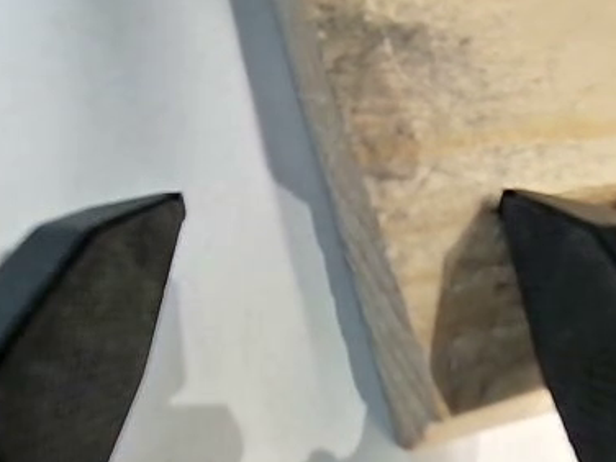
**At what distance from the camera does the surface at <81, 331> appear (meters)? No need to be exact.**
Close to 0.07 meters.

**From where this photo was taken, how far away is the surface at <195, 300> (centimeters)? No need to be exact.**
Approximately 11 centimeters.

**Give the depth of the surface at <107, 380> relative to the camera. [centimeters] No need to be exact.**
Roughly 7 centimeters from the viewpoint.

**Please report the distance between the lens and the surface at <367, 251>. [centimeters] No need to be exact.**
Roughly 11 centimeters.

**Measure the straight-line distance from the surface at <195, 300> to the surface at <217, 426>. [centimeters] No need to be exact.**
Just about 3 centimeters.

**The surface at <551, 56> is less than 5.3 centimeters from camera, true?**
nope

